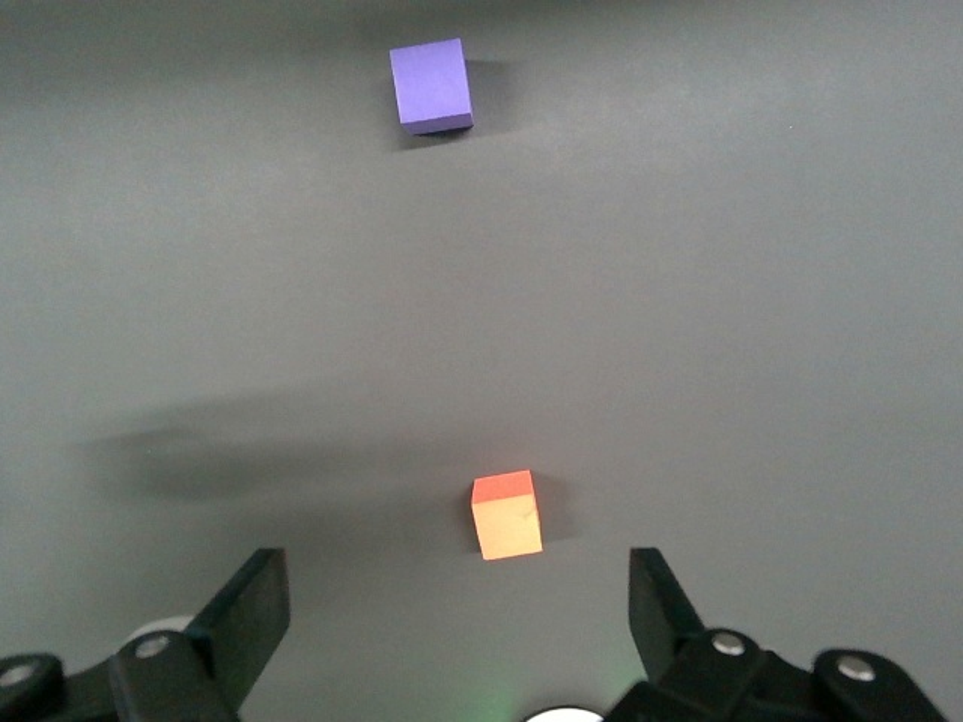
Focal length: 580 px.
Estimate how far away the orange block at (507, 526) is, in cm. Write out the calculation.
Physical span ≈ 8.1 cm
Endpoints: (499, 476), (512, 556)
Apparent span = sqrt((512 - 499)^2 + (556 - 476)^2) = 81 px
Distance = focal length * physical span / apparent span = 580 * 8.1 / 81 = 58.0 cm
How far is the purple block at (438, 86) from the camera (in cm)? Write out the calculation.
Physical span ≈ 6.2 cm
Endpoints: (395, 93), (467, 82)
Apparent span = sqrt((467 - 395)^2 + (93 - 82)^2) = 73 px
Distance = focal length * physical span / apparent span = 580 * 6.2 / 73 = 49.3 cm
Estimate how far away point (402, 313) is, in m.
0.591
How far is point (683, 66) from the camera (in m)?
0.534
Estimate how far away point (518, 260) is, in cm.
57.6
